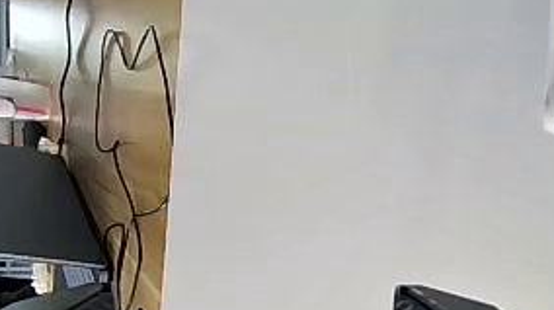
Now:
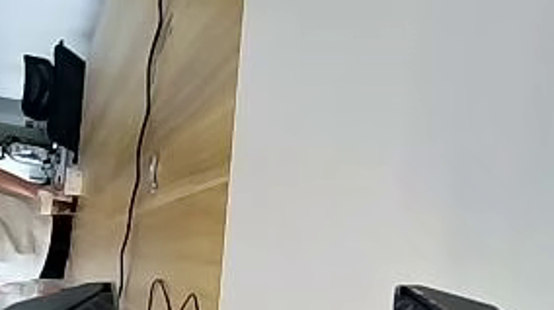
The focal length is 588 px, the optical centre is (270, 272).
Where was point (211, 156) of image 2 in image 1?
out of view
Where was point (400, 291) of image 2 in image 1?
on the gripper
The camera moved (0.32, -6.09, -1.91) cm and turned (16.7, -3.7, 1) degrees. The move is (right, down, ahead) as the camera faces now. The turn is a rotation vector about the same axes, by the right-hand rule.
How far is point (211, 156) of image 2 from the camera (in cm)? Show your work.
Match in image 1: out of view, so can't triangulate
Depth by eye ≈ 46.7 cm
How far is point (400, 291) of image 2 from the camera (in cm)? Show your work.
Match in image 1: it moves with the camera, so can't triangulate
Depth by eye ≈ 10.4 cm
